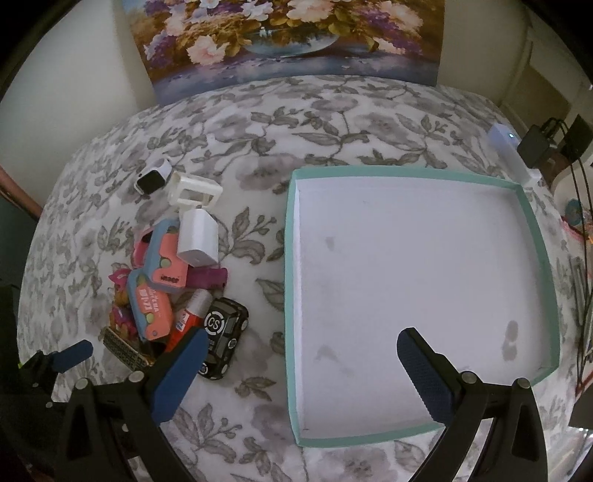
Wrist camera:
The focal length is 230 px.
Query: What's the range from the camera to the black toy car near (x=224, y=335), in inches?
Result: around 6 in
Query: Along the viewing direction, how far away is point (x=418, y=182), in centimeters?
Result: around 20 cm
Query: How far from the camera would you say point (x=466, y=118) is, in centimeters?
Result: around 26 cm
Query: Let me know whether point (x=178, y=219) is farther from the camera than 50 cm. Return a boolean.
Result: false
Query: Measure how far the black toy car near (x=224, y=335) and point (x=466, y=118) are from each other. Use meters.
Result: around 0.47 m
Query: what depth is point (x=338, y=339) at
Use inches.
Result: around 7 in
